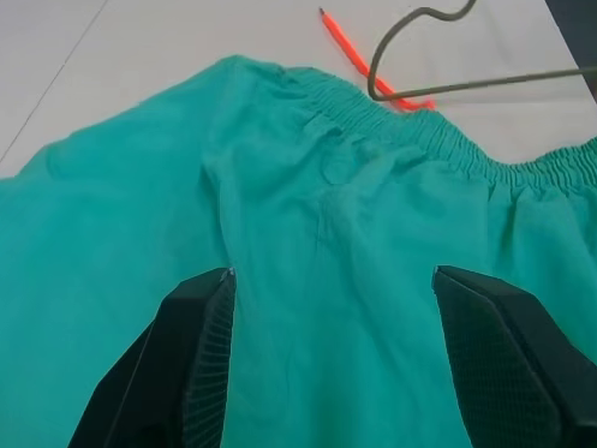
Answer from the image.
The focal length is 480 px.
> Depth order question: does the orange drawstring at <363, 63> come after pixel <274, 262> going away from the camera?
Yep.
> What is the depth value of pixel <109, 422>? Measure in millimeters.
60
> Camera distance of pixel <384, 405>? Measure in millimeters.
172
